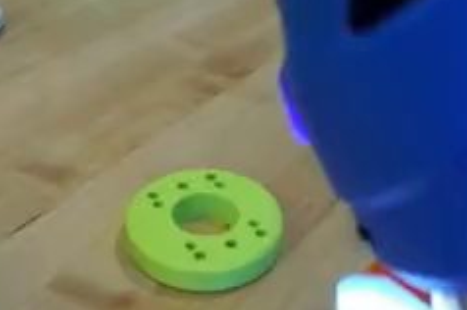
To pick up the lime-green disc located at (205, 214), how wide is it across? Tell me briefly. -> Around 8.7 centimeters, I'd say.
